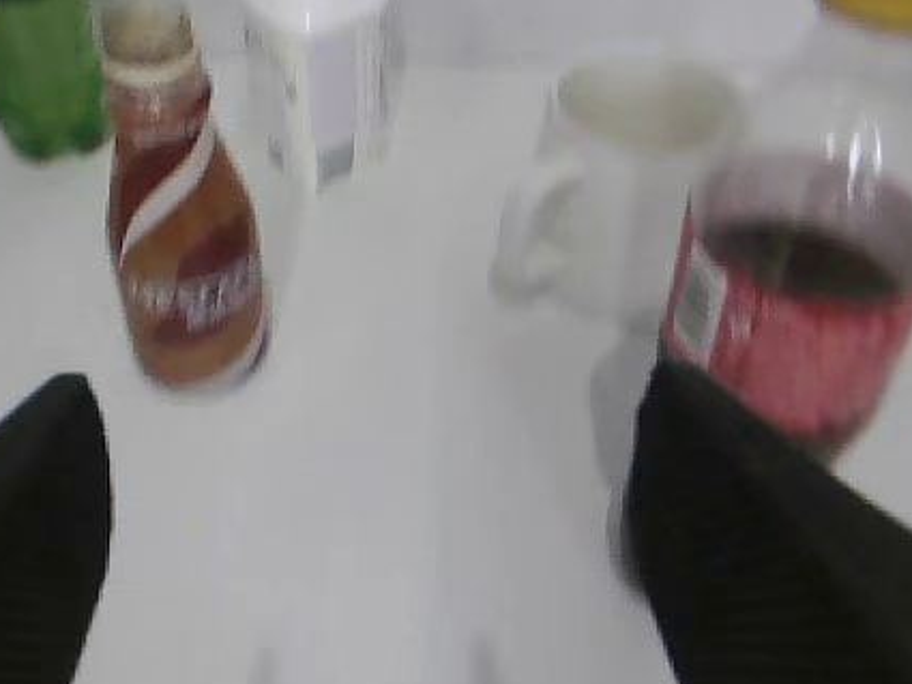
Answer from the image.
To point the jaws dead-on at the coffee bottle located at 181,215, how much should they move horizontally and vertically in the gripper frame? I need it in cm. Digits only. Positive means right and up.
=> (-5.8, -5.9)
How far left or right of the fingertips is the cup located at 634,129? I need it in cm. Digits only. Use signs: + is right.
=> 10.5
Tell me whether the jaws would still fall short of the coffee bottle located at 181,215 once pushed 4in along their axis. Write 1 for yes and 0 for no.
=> 1
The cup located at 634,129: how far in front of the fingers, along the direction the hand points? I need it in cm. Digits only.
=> 28.7
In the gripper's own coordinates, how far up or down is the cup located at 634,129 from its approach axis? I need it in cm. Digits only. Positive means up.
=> -6.1
